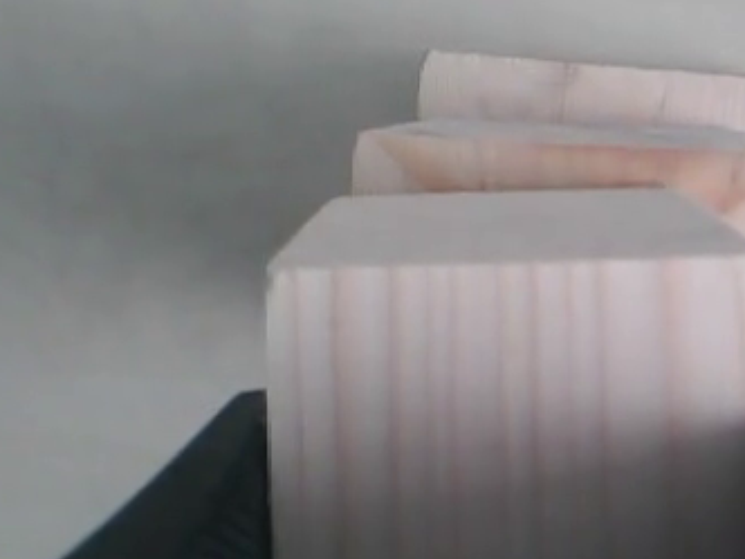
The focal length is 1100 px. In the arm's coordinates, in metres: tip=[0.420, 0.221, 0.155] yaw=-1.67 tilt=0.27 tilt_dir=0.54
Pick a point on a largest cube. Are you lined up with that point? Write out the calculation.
Largest cube: at (521, 387)
Spot straight below the gripper: (516, 468)
Offset right in the picture ≈ 0.003 m
Offset up in the picture ≈ 0.014 m
Picture right, in the arm's axes = (cos(yaw), sin(yaw)) = (cos(-1.67), sin(-1.67)) = (-0.099, -0.995)
Picture up, in the arm's axes = (-sin(yaw), cos(yaw)) = (0.995, -0.099)
Move = offset right · picture right + offset up · picture up = 0.003 · (-0.099, -0.995) + 0.014 · (0.995, -0.099) = (0.014, -0.004) m
New position = tip + move = (0.420, 0.221) + (0.014, -0.004) = (0.434, 0.217) m
Length of the move = √(0.014² + (-0.004)²) = 0.015 m
Lined up (within 0.02 m)? 0.015 < 0.02, so yes
